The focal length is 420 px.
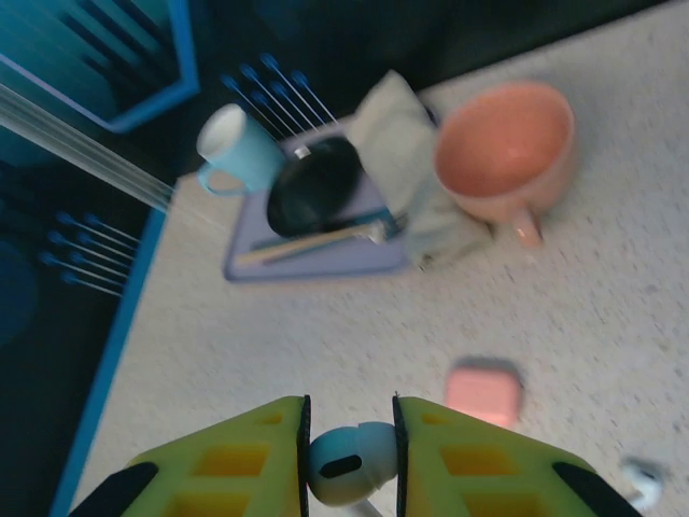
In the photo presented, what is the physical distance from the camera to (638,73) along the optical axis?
384mm

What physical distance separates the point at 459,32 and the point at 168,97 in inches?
16.20

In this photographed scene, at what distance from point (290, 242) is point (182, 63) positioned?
27.6 cm

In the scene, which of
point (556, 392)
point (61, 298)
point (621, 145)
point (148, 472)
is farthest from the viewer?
point (61, 298)

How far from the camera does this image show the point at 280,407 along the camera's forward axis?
8.3 centimetres

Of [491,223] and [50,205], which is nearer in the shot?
[491,223]

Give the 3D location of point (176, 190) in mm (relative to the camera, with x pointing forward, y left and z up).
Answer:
(799, 323, 138)

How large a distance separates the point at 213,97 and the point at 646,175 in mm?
531

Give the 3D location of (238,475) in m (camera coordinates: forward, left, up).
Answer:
(0.071, 0.018, -0.036)

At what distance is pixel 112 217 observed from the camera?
0.775 meters

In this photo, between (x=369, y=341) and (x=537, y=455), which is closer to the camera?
(x=537, y=455)

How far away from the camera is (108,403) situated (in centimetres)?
64.6

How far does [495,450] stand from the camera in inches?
2.70

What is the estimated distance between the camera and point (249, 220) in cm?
62.0

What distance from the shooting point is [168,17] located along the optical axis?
0.489 m

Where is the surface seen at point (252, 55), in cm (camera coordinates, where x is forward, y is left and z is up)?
(52.3, 11.7, 25.9)

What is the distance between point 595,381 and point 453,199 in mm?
178

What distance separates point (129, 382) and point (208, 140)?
0.382 m

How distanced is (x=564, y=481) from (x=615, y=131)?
16.11 inches

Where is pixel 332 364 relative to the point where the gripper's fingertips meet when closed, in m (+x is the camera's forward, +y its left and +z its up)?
(0.352, 0.016, -0.073)

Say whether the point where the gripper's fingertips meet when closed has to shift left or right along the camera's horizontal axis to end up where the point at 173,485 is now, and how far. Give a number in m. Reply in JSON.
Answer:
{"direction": "left", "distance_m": 0.025}

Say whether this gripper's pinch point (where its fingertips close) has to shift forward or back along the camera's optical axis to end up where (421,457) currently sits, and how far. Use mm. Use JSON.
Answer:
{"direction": "back", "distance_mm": 29}

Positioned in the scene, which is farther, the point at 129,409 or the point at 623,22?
the point at 129,409

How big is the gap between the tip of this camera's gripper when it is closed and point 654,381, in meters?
0.294

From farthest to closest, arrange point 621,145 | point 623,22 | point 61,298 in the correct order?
point 61,298, point 623,22, point 621,145

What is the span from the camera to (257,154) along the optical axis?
0.570m

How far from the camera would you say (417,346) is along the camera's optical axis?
0.400 metres
